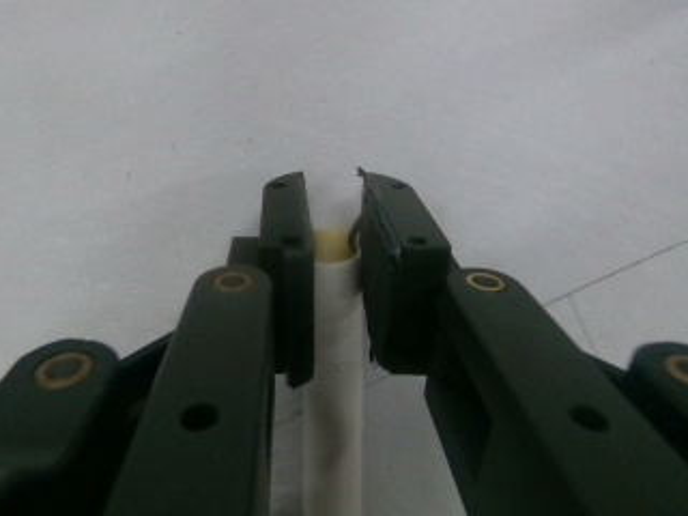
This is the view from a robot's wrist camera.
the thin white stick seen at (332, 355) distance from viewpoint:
95 mm
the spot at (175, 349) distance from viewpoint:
62 mm
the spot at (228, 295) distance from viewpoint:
74 mm
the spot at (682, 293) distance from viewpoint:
115 mm
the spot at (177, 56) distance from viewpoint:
107 mm
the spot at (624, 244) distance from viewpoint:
114 mm
